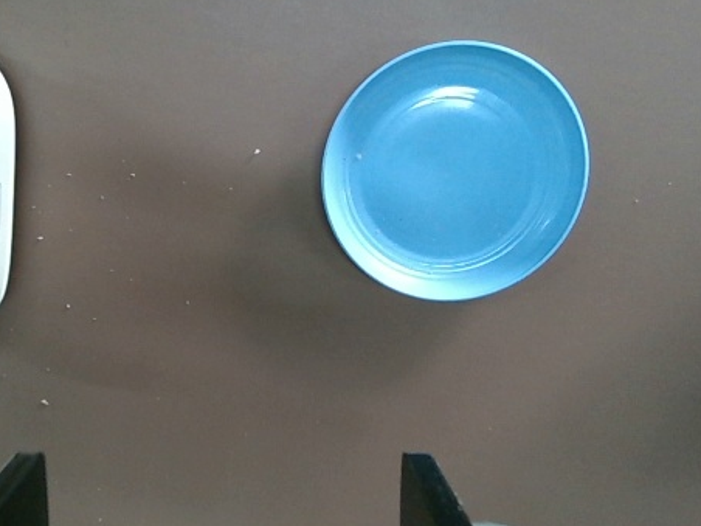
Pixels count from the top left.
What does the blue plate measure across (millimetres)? Roughly 197 mm
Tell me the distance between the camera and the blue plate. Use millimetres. Roughly 470 mm
